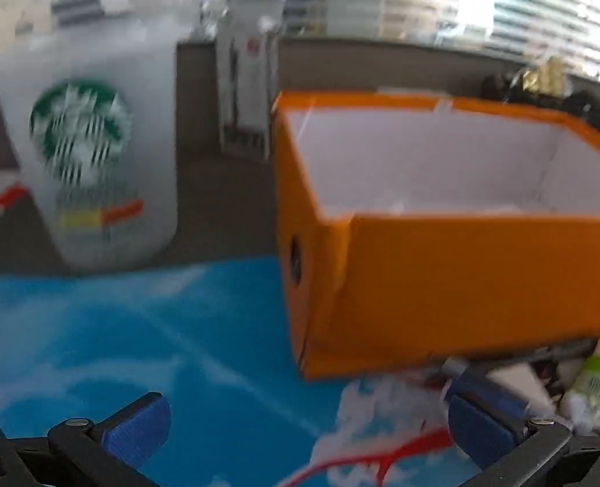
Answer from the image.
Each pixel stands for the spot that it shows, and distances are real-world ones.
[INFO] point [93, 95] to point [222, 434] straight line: 20.8 cm.
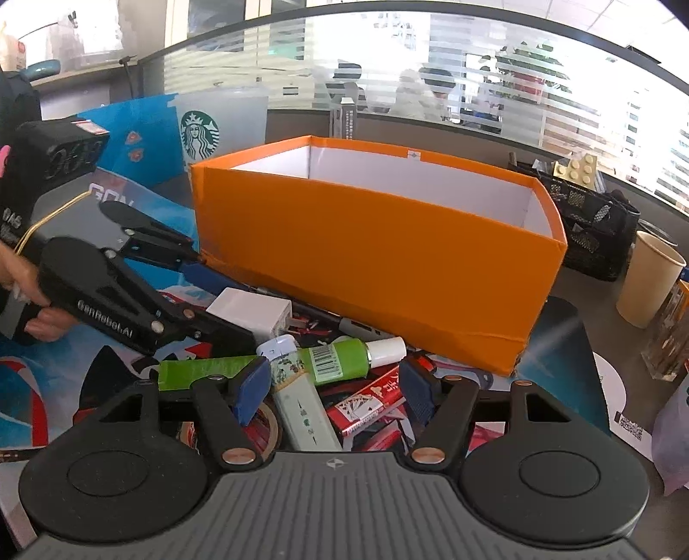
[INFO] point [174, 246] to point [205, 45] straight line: 69.4 cm.
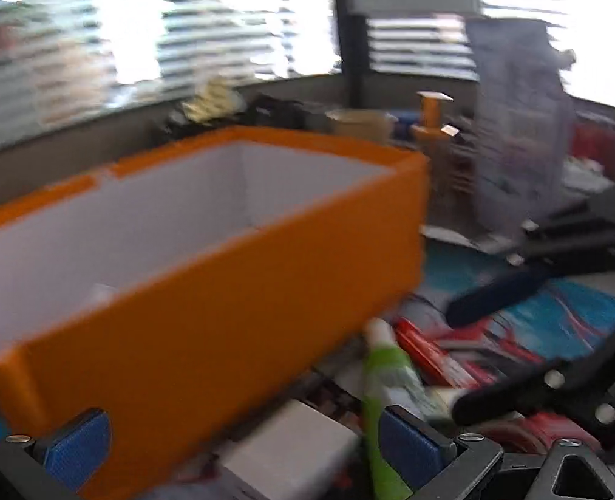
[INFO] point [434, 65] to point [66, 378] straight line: 68.8 cm.
